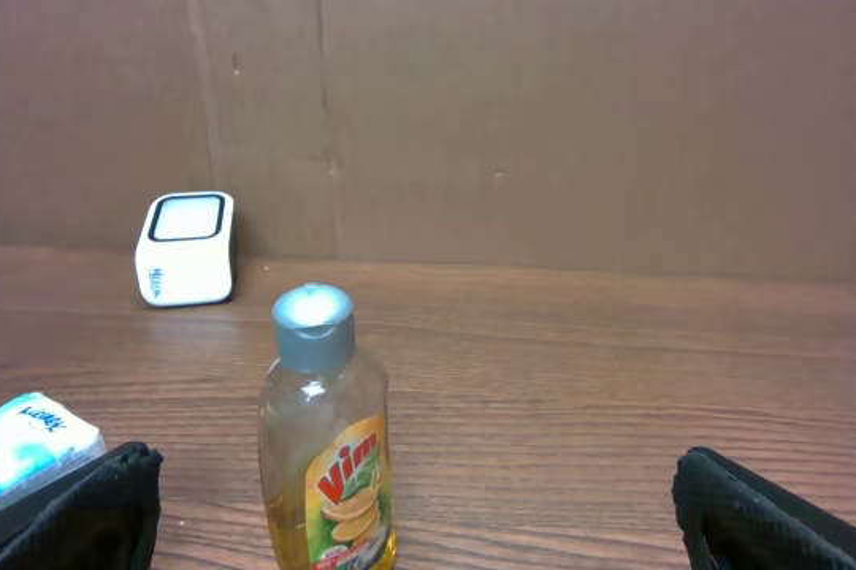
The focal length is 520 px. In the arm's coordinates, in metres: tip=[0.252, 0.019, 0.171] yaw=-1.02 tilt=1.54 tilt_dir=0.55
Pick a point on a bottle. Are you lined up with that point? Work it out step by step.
Bottle: pixel (324, 434)
Spot straight below the gripper: below the picture
Offset right in the picture ≈ -0.041 m
Offset up in the picture ≈ 0.088 m
Picture right, in the arm's axes = (cos(yaw), sin(yaw)) = (cos(-1.02), sin(-1.02)) = (0.523, -0.852)
Picture up, in the arm's axes = (-sin(yaw), cos(yaw)) = (0.852, 0.523)
Move = offset right × picture right + offset up × picture up = -0.041 × (0.523, -0.852) + 0.088 × (0.852, 0.523) = (0.054, 0.081) m
Goal = tip + move = (0.252, 0.019) + (0.054, 0.081) = (0.306, 0.100) m
Distance to move = √(0.054² + 0.081²) = 0.097 m
Lined up (within 0.02 m)? 0.097 ≥ 0.02, so no
